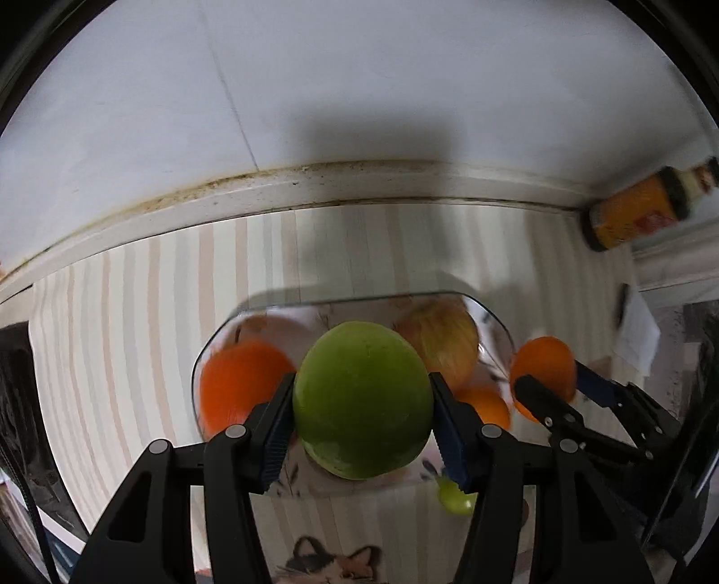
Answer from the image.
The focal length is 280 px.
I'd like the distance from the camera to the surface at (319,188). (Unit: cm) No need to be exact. 21 cm
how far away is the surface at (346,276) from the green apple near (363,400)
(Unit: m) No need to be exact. 0.16 m
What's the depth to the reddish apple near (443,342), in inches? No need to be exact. 7 in
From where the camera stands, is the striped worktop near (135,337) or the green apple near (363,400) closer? the green apple
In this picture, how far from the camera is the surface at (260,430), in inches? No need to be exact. 3 in
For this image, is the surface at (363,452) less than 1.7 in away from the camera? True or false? false
